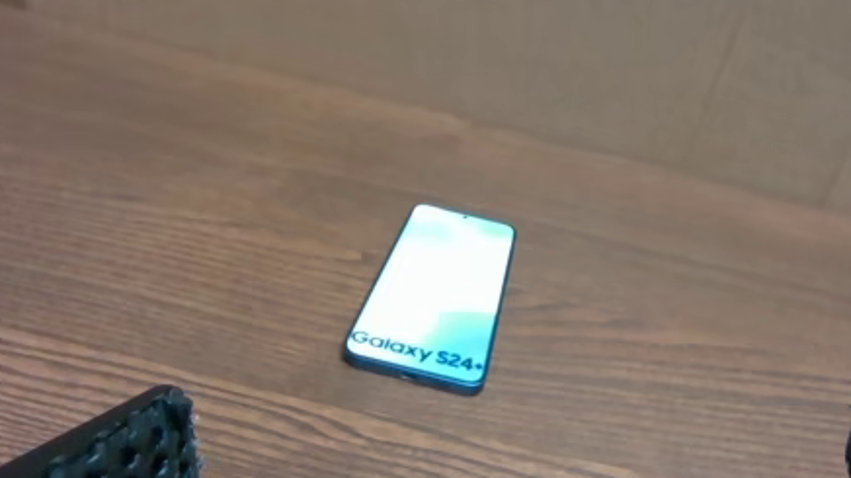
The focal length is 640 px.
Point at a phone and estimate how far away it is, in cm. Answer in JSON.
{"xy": [426, 324], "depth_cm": 34.2}
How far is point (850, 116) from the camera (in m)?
0.584
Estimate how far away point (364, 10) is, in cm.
57.4
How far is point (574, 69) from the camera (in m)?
0.583
